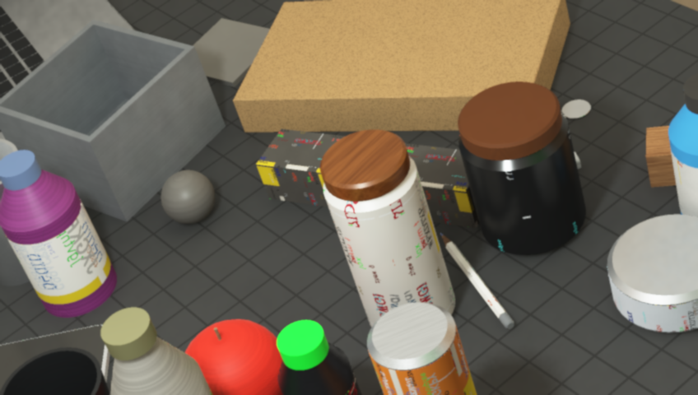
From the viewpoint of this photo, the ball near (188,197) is 4 ft away.
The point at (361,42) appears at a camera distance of 4 ft.
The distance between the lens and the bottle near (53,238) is 4 ft.
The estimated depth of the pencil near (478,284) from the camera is 4 ft.
